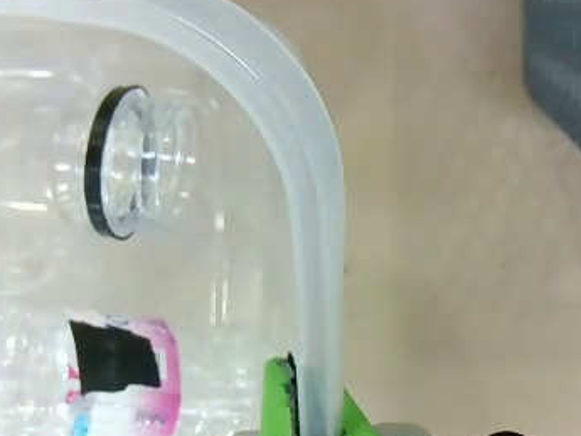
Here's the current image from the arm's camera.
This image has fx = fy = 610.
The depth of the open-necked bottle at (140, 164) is 9.9 inches.
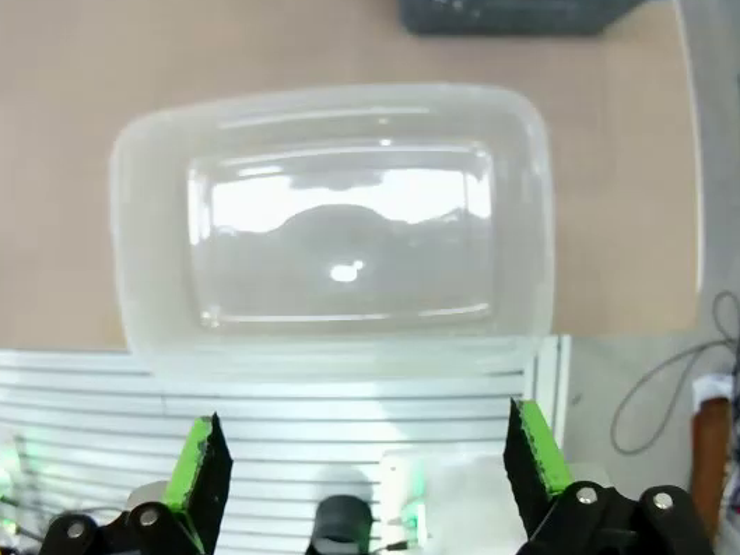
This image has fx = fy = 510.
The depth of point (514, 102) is 13.6 inches.
